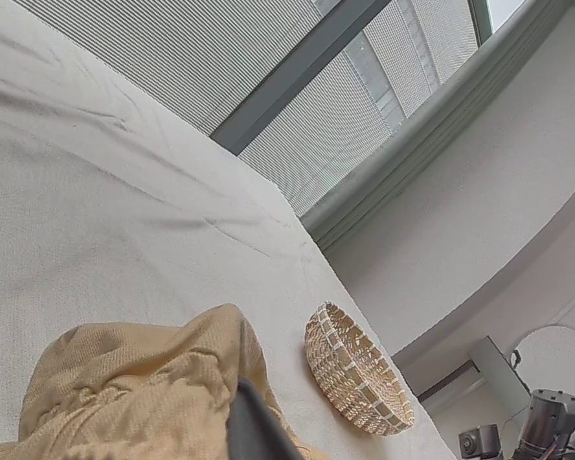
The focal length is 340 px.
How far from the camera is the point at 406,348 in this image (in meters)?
1.951

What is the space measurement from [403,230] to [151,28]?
5.817 ft

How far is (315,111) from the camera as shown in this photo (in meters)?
1.546

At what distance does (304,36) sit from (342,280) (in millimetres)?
1448

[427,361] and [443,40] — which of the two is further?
[427,361]

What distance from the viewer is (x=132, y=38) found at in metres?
0.981

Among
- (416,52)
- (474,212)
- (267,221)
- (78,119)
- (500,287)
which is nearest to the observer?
(78,119)

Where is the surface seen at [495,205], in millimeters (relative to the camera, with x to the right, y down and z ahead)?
(1221, -121, 1874)

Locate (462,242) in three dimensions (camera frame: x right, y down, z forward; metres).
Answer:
(1.020, 0.083, 1.919)

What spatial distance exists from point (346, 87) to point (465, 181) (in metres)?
0.997

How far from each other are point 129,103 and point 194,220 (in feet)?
1.456

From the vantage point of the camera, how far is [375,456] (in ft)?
1.769

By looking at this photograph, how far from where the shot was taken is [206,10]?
3.478ft

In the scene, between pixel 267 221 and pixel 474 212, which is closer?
pixel 267 221

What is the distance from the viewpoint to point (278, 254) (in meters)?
0.890

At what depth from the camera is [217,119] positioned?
142.4 centimetres

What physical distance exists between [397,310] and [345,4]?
1.634m

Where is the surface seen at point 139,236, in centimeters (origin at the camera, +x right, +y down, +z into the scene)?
(-20.2, 1.0, 43.3)

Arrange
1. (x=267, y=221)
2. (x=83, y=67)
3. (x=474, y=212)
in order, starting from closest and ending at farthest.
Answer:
(x=83, y=67) < (x=267, y=221) < (x=474, y=212)

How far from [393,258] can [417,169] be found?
569 millimetres

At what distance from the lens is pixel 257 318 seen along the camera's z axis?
0.555 m

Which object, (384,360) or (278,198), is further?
(278,198)

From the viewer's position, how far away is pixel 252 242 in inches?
31.14
